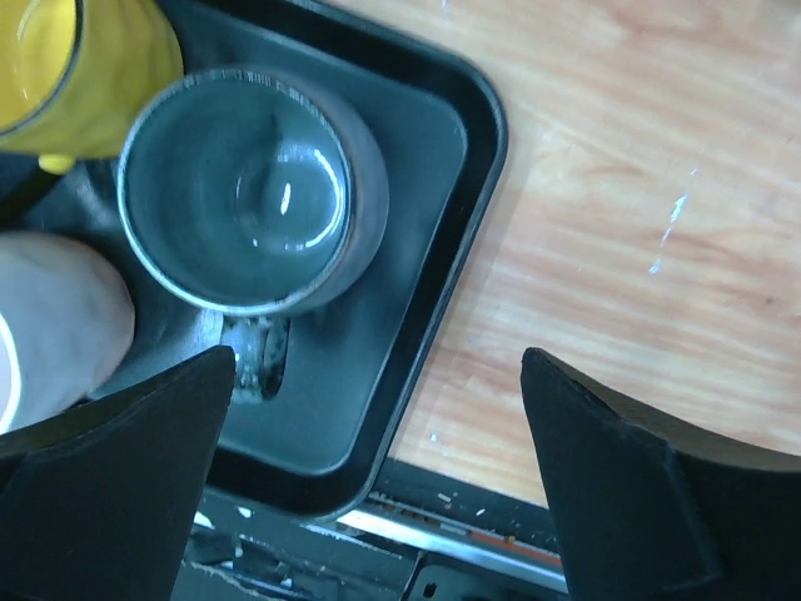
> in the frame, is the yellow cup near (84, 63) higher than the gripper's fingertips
Yes.
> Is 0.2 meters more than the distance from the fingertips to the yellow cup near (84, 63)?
Yes.
